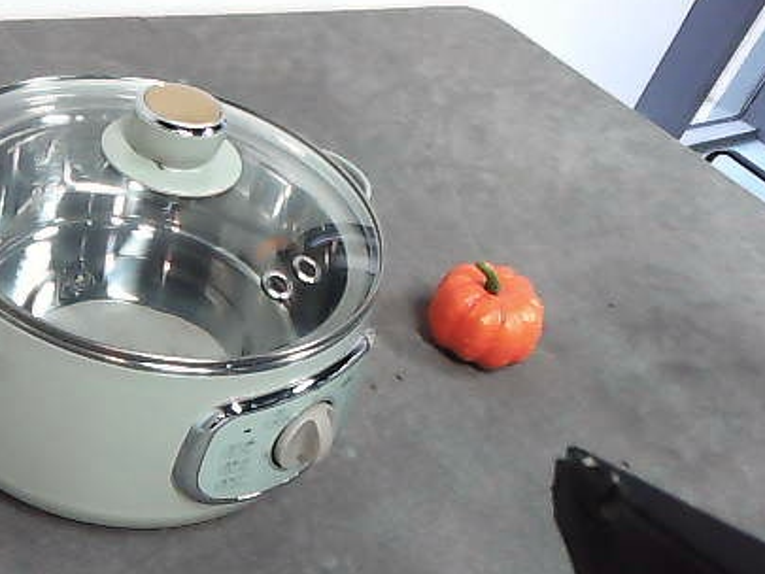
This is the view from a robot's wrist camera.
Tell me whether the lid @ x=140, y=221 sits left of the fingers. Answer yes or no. yes
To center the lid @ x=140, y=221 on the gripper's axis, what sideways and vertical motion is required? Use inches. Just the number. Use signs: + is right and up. -3.2, -2.6
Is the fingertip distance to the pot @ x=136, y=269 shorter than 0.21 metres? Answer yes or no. no
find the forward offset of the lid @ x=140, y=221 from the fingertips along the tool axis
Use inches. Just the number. 16.0
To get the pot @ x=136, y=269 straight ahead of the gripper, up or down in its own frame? down
